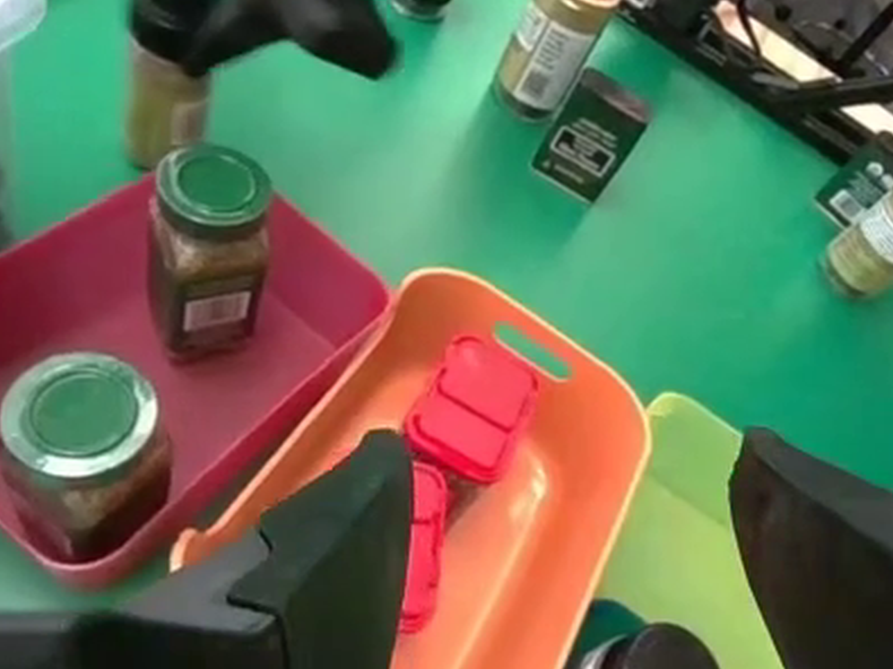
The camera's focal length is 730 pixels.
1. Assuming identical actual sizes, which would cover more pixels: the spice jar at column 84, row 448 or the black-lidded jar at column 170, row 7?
the spice jar
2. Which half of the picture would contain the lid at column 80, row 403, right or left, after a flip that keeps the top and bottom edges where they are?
right
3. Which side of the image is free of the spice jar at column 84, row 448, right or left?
right
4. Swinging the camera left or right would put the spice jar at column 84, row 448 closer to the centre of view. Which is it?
left
